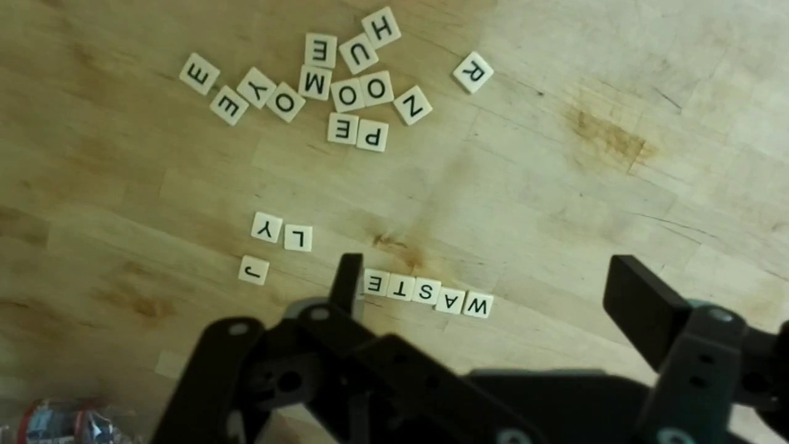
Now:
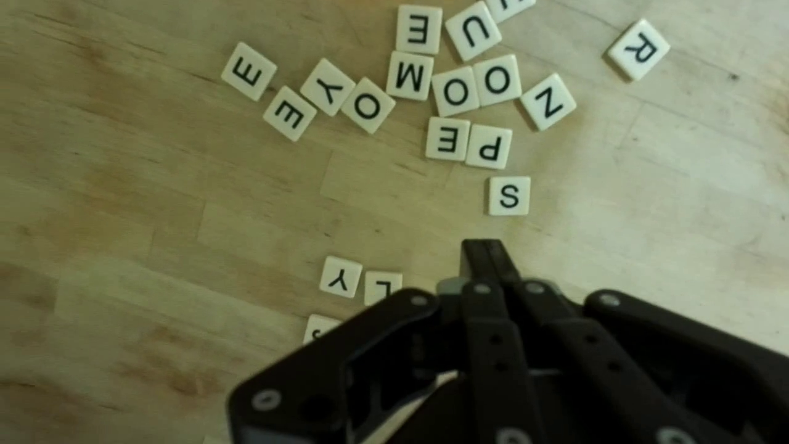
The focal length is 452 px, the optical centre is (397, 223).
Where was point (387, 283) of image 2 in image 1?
[301, 233]
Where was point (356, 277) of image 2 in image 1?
[278, 227]
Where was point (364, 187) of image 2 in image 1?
[284, 161]
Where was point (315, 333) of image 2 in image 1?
[247, 269]
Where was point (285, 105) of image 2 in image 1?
[225, 99]
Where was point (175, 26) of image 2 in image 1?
[145, 38]
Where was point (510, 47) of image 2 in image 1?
[385, 66]
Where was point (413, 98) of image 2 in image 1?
[318, 99]
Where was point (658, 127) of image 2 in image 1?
[490, 127]
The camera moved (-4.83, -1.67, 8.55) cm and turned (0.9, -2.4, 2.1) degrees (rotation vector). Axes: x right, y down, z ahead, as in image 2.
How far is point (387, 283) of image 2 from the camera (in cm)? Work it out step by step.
In image 1: (301, 233)
Lens distortion: small
Corrected for the turn = (301, 233) rotated by (-0.9, 2.4, -2.1) degrees = (321, 243)
Shift in x = 321 - 387 = -66 px
Pixels from centre = 321 - 397 = -76 px
Depth = (focal length * move right - pixels from centre * move ahead) / shift = (452 * (-4.83) - (-76) * 8.55) / (-66) = (-2183.16 - (-649.8)) / (-66) = -1533.36 / (-66) = 23.2 cm
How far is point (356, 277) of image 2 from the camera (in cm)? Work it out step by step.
In image 1: (278, 227)
Lens distortion: small
Corrected for the turn = (278, 227) rotated by (-0.9, 2.4, -2.1) degrees = (298, 238)
Shift in x = 298 - 356 = -58 px
Pixels from centre = 298 - 397 = -99 px
Depth = (focal length * move right - pixels from centre * move ahead) / shift = (452 * (-4.83) - (-99) * 8.55) / (-58) = (-2183.16 - (-846.45)) / (-58) = -1336.71 / (-58) = 23.0 cm
